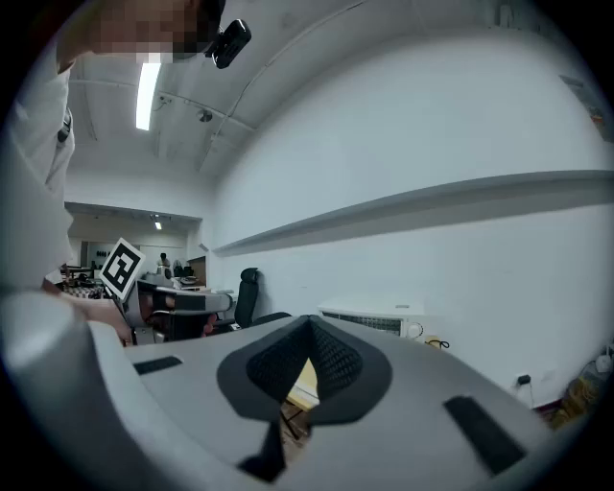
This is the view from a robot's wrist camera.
the spot at (x=194, y=262) camera range - 409 cm
camera range to the spot at (x=315, y=330) - 10 cm
distant one of the spot at (x=263, y=177), the spot at (x=353, y=288) - the spot at (x=263, y=177)
depth reading for the spot at (x=200, y=229) - 259 cm
the spot at (x=380, y=136) distance from viewpoint - 69 cm
line length the spot at (x=315, y=330) to the spot at (x=263, y=177) - 163 cm
